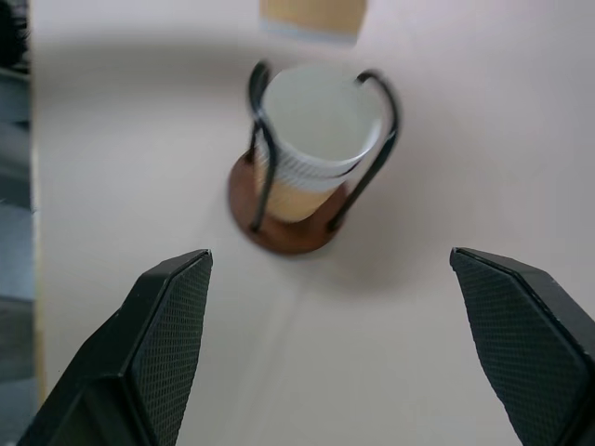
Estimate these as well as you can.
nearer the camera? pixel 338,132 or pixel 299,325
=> pixel 338,132
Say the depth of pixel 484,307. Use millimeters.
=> 87 mm
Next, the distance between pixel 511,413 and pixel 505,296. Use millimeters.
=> 24 mm
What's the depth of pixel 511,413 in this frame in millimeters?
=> 76 mm
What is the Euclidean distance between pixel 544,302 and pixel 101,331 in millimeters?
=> 82 mm
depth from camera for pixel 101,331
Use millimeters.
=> 64 mm
